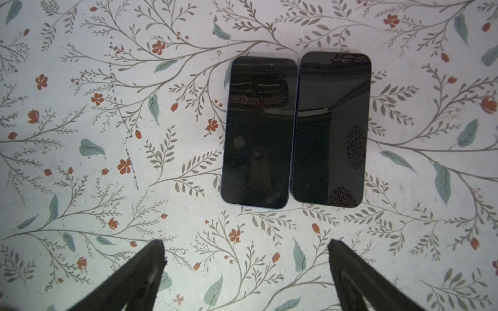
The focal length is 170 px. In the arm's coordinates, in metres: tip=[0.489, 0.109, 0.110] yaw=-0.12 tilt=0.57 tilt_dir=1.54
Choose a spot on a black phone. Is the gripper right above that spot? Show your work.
Black phone: pixel (261, 93)
Going straight down, the gripper lands at: (252, 212)
Offset right in the picture ~ 0.010 m
Offset up in the picture ~ 0.119 m
Picture right, in the arm's axes = (cos(yaw), sin(yaw)) = (cos(-0.12), sin(-0.12)) = (0.993, -0.120)
Picture up, in the arm's axes = (-sin(yaw), cos(yaw)) = (0.120, 0.993)
Move = offset right * picture right + offset up * picture up = 0.010 * (0.993, -0.120) + 0.119 * (0.120, 0.993) = (0.024, 0.117) m
New position = tip + move = (0.489, 0.109) + (0.024, 0.117) = (0.513, 0.226) m
Distance to move = sqrt(0.024**2 + 0.117**2) = 0.119 m
Lined up (within 0.02 m)? 0.119 >= 0.02, so no
